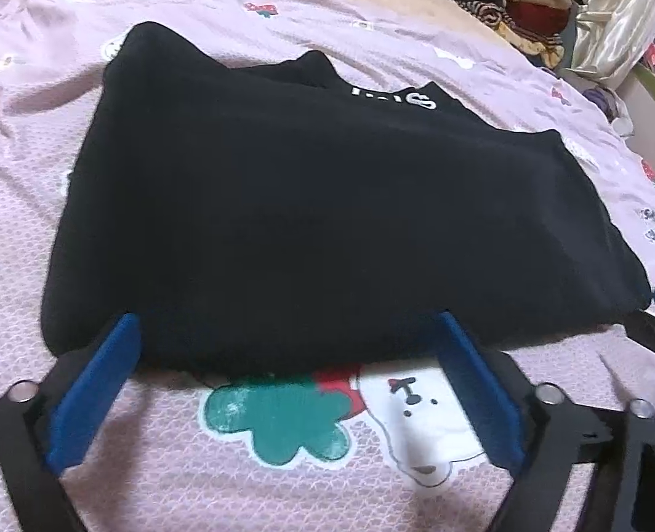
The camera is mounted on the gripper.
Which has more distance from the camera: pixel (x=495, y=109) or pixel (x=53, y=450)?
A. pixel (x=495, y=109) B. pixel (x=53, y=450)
A
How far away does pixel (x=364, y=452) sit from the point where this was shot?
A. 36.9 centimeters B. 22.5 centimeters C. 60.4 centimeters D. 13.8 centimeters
D
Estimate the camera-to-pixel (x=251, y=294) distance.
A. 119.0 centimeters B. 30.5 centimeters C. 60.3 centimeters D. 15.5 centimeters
D
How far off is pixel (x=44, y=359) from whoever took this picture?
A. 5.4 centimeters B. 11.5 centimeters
B
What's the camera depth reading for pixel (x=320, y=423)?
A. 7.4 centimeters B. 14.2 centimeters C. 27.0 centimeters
B
